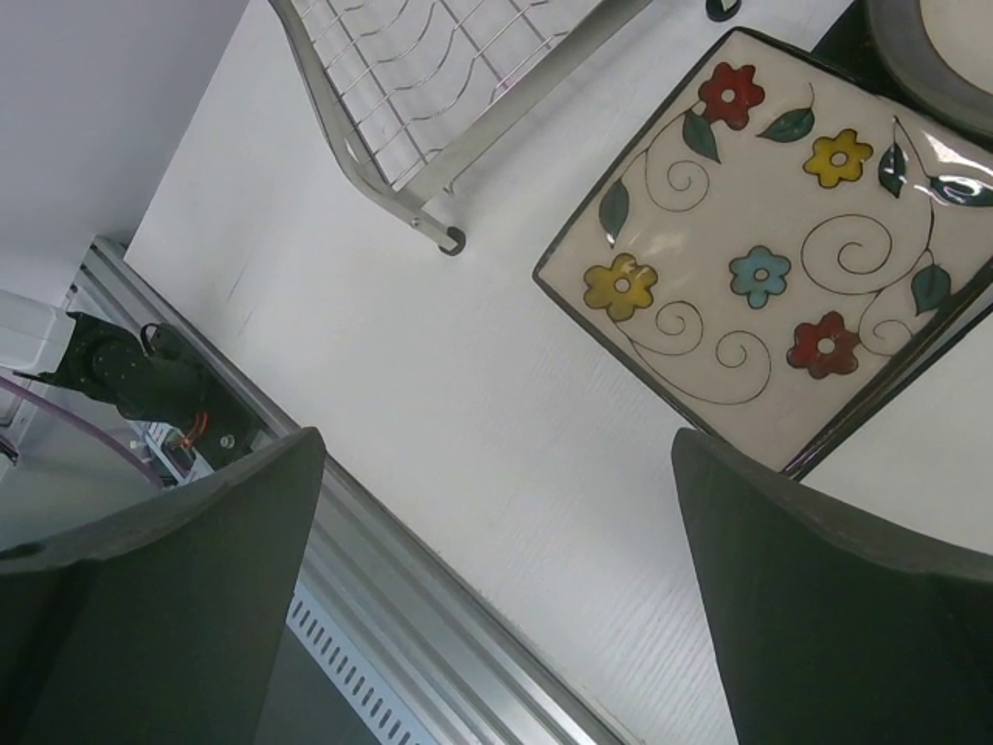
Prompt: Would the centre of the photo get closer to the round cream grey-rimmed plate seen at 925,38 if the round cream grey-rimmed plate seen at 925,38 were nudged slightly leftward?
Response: Yes.

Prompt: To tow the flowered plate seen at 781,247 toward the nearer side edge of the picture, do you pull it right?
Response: Yes.

